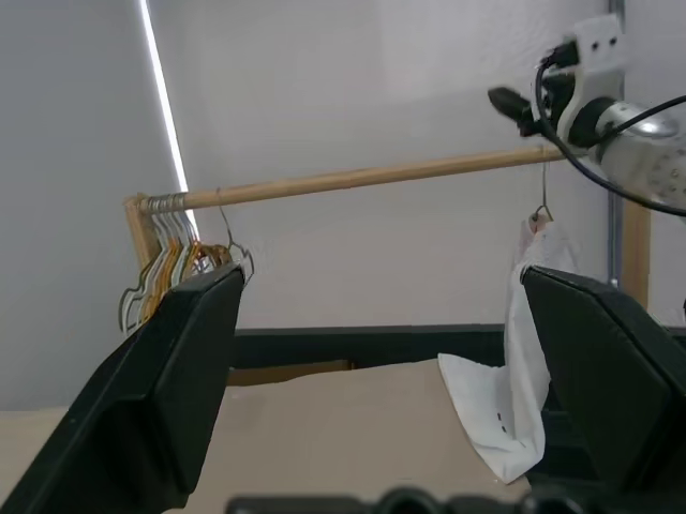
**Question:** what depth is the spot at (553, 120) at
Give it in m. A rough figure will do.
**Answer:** Maybe 0.38 m.

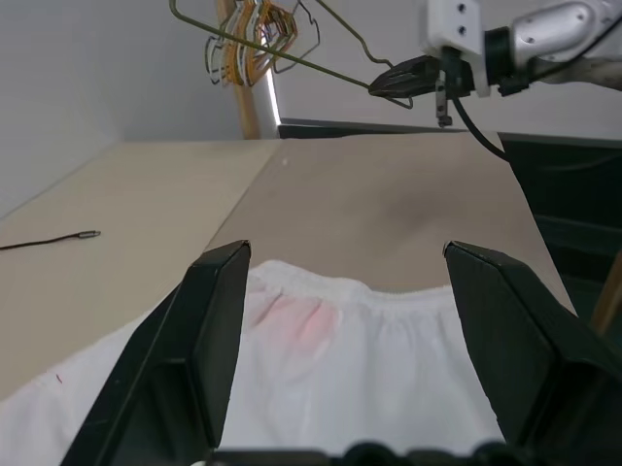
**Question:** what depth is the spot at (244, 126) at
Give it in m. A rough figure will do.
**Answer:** Maybe 0.80 m.

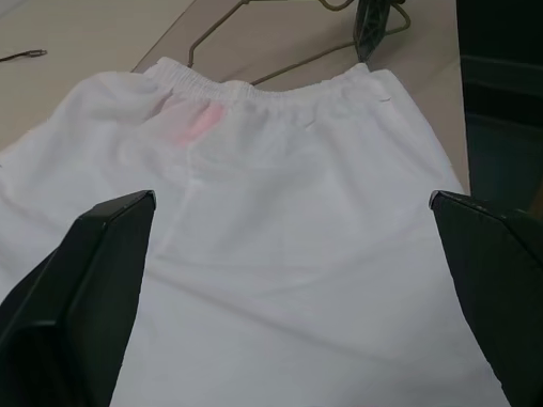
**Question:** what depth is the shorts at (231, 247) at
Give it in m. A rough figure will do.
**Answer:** Maybe 0.30 m.

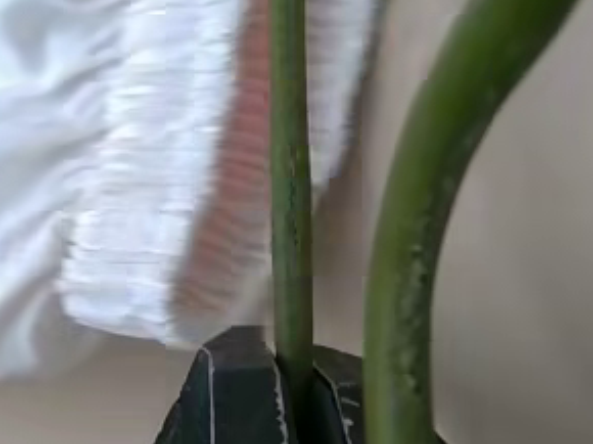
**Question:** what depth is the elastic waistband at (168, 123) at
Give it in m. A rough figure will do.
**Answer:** Maybe 0.13 m.

